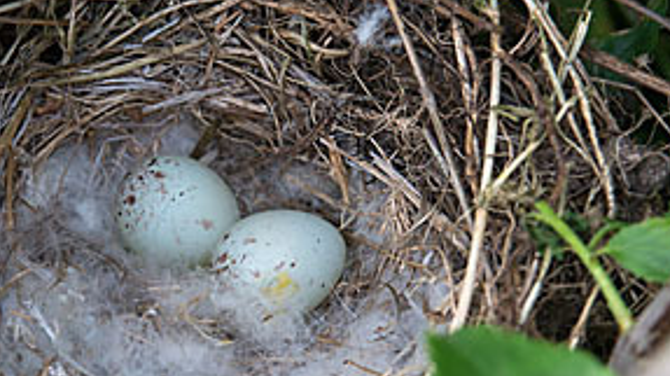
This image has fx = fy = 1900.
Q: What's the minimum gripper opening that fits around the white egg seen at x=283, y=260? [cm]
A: 1.6
